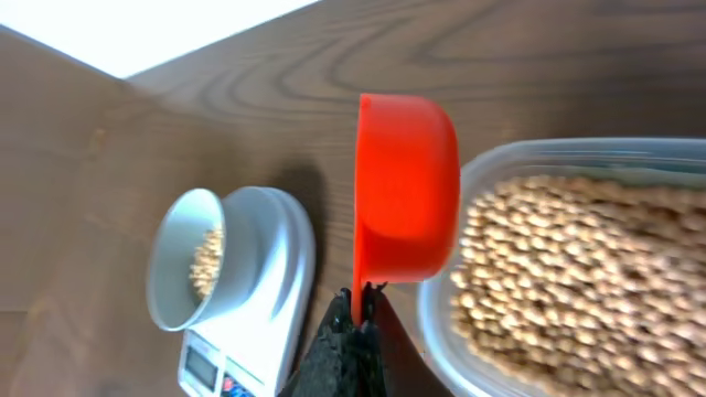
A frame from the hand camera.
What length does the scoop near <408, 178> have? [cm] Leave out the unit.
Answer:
5.4
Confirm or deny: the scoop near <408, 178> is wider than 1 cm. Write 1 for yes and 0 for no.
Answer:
1
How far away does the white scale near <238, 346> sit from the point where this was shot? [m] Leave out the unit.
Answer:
0.325
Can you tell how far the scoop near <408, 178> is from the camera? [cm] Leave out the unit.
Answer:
9.0
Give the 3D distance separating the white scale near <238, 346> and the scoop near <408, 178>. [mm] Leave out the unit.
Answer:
298
